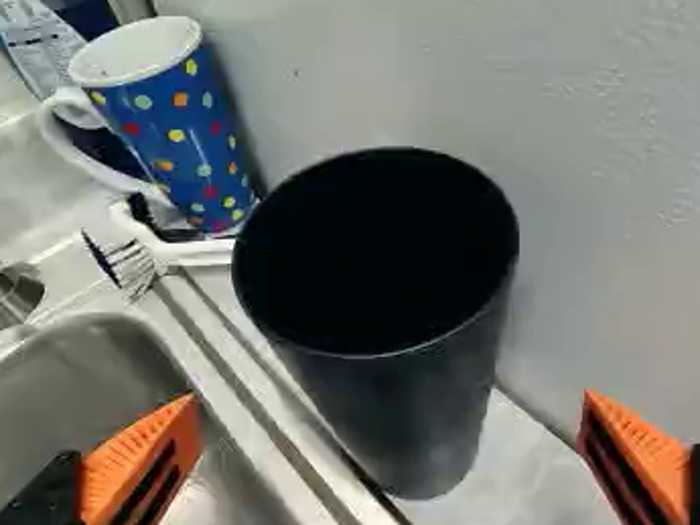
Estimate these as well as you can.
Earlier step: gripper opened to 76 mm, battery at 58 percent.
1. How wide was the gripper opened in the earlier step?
The gripper was opened to 76 mm.
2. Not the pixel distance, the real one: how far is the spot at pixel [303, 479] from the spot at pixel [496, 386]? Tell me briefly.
Best guess: 5.0 inches.
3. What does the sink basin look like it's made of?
The sink basin appears to be made of stainless steel or a similar metal.
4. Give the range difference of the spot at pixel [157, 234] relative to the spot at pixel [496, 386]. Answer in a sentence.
I'd say 4.7 inches.
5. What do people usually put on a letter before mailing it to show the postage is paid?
A postage stamp.
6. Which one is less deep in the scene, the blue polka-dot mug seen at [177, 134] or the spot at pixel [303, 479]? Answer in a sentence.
The spot at pixel [303, 479] is closest.
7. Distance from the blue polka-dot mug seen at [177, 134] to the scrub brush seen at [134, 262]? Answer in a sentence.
I get 3.9 inches.
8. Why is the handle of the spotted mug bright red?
The mug's handle is actually white, not red.
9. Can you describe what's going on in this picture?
A gripper with orange tips is held over a dark, open-topped container standing beside a metal sink, with a colorful spotted mug and a brush nearby against a pale wall.
